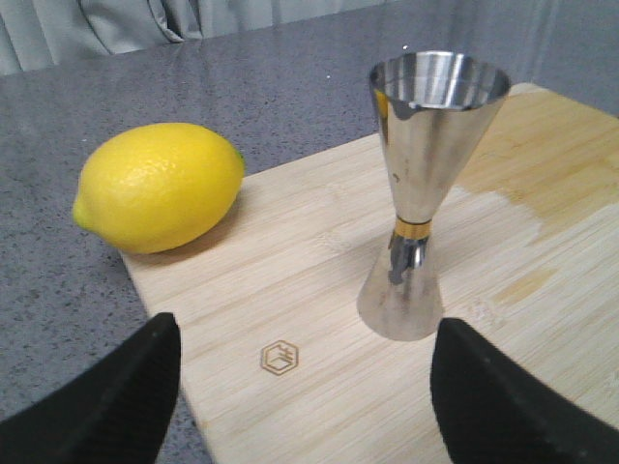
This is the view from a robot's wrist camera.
nearest to the jaws — the lemon or the jigger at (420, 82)?
jigger
